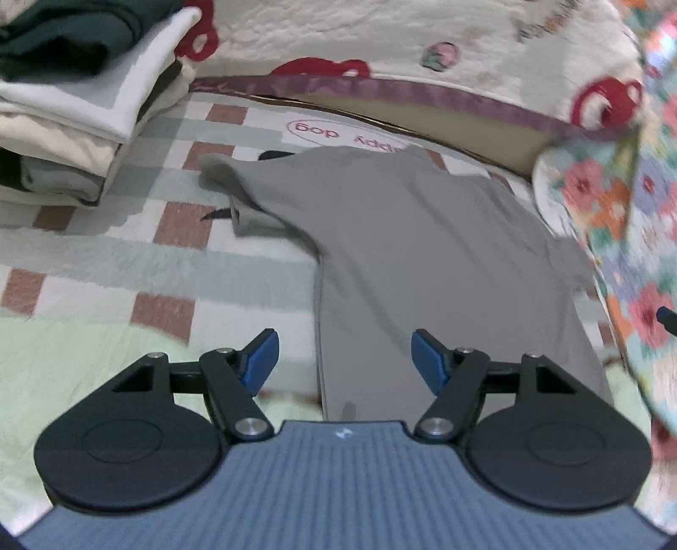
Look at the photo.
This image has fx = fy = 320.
(1) Now find how far the grey T-shirt @ (405, 236) is from the checked bed cover @ (126, 262).
Solution: The distance of the checked bed cover @ (126, 262) from the grey T-shirt @ (405, 236) is about 37.4 cm.
(2) Estimate the camera's range to the grey T-shirt @ (405, 236).
Solution: Seen from the camera, the grey T-shirt @ (405, 236) lies at a depth of 45.4 cm.
(3) Calculate the distance from the spot at pixel (82, 177) to the spot at pixel (438, 292).
Solution: A string stretched from the spot at pixel (82, 177) to the spot at pixel (438, 292) would measure 46.5 cm.
(4) Depth reading at the spot at pixel (394, 219)?
Solution: From the lens, the spot at pixel (394, 219) is about 46.3 cm away.
(5) The spot at pixel (566, 239) and the spot at pixel (481, 363): distance?
Solution: The spot at pixel (481, 363) lies at a distance from the spot at pixel (566, 239) of about 71.3 cm.
(6) Give me the range from the camera to the checked bed cover @ (126, 262).
Solution: The range from the camera to the checked bed cover @ (126, 262) is 30.7 cm.
(7) does the spot at pixel (270, 53) exceed 21 cm in distance from the camera
True or false?
Solution: True.
